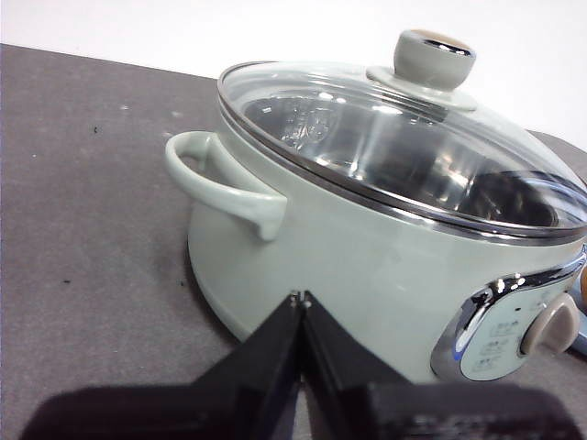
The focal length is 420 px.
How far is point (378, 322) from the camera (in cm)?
19.9
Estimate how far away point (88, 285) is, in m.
0.28
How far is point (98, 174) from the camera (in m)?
0.39
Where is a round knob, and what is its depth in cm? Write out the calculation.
Position in the image: (431, 60)
Edge pixels: (395, 48), (467, 72)
Apparent span = √((467 − 395)² + (72 − 48)²) = 76 px
True span ≈ 4.3 cm
Distance = focal length × true span / apparent span = 420 × 4.3 / 76 = 23.8 cm
